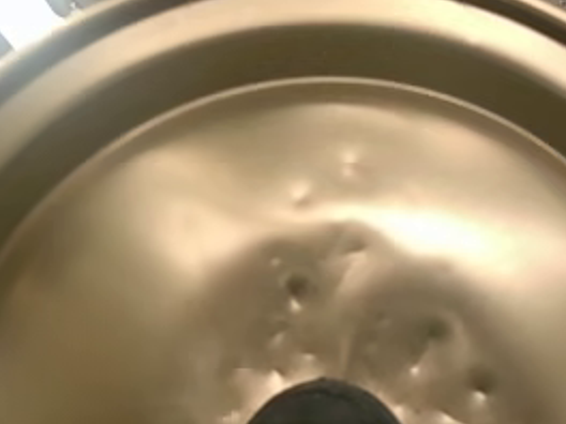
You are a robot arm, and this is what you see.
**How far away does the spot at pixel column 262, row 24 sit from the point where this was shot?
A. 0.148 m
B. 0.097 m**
A

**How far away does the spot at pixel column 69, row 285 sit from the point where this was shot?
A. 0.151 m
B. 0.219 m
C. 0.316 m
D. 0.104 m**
A

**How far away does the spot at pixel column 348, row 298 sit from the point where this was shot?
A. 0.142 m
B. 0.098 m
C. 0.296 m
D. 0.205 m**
A

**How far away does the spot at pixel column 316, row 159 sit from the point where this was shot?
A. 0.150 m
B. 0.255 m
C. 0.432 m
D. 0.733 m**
A

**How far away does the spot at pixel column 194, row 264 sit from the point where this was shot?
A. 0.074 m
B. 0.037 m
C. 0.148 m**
C

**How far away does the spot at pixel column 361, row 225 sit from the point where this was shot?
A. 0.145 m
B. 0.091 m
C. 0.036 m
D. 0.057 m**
A

